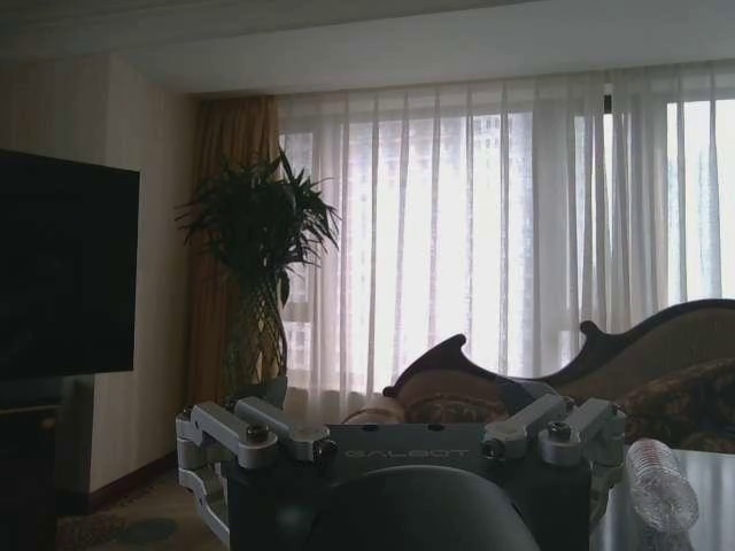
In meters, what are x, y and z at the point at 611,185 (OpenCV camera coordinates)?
(1.359, -0.538, 2.518)

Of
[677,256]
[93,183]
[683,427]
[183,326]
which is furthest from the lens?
[183,326]

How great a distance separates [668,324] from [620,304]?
63.1 centimetres

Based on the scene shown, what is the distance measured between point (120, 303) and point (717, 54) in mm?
3107

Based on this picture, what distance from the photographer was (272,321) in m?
2.206

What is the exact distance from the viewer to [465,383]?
202.4cm

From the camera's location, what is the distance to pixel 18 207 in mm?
1816

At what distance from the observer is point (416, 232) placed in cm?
271.3

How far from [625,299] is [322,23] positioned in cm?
208.7

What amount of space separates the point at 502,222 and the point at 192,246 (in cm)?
188.1

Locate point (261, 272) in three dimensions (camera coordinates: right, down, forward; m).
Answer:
(-0.508, -0.040, 2.127)

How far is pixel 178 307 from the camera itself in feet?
9.060

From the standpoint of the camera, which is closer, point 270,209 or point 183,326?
point 270,209

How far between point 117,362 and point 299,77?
1752 millimetres

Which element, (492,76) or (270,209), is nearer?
(270,209)

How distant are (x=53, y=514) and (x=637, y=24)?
10.426ft

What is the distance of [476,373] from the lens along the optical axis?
2041mm

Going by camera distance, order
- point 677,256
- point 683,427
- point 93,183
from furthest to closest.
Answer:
1. point 677,256
2. point 93,183
3. point 683,427

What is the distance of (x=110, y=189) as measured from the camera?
6.645 feet

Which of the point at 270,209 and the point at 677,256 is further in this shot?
the point at 677,256

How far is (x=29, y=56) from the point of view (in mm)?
2274

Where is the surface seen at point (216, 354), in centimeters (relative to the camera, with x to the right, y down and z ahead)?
(-93.6, 44.7, 276.1)

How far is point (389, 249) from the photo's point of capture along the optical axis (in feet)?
9.004
